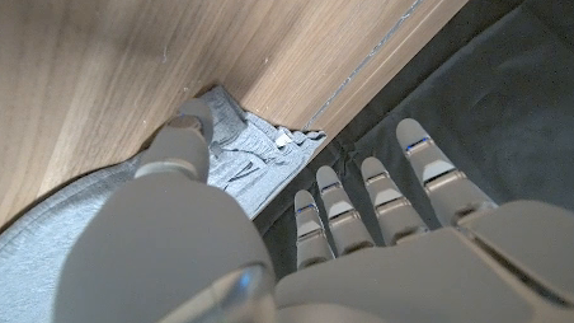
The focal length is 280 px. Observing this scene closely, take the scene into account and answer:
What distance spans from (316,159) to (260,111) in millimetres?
462

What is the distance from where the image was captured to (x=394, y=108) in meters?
0.65

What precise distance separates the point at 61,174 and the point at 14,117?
0.05 metres

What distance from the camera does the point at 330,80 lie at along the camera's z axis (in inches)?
14.78

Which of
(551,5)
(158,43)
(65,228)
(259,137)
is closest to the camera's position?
(158,43)

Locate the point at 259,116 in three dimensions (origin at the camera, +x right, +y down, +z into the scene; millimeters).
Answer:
(-30, -44, 307)

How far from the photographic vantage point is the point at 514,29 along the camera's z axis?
0.54m

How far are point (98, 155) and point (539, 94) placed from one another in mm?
680

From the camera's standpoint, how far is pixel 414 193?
2.085ft

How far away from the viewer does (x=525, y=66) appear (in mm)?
537

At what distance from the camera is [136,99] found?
0.546 ft

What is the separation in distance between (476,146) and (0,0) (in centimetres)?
67.6

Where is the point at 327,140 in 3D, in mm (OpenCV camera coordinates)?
(95, -44, 686)

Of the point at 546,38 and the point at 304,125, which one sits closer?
the point at 304,125

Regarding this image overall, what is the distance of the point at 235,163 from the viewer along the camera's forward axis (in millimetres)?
326

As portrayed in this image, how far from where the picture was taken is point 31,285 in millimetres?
221

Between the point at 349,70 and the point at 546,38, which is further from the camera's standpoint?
the point at 546,38

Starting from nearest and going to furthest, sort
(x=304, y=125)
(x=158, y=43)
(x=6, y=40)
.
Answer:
(x=6, y=40)
(x=158, y=43)
(x=304, y=125)

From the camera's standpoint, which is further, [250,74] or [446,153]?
[446,153]

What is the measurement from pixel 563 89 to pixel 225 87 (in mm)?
606

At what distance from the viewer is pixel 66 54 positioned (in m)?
0.12

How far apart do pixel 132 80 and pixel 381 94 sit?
0.60 m

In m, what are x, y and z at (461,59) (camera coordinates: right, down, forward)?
(0.344, -0.183, 0.583)
